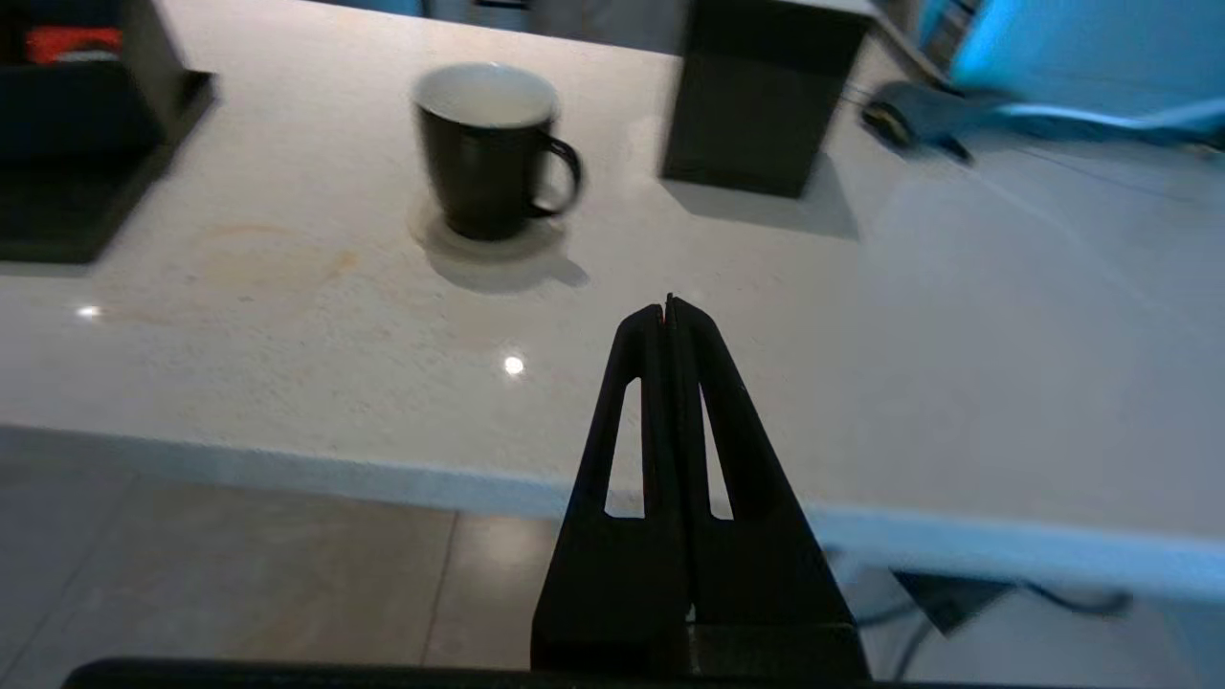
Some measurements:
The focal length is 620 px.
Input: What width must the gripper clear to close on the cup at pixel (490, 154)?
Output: 8.0 centimeters
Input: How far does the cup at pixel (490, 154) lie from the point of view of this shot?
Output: 35.7 centimeters
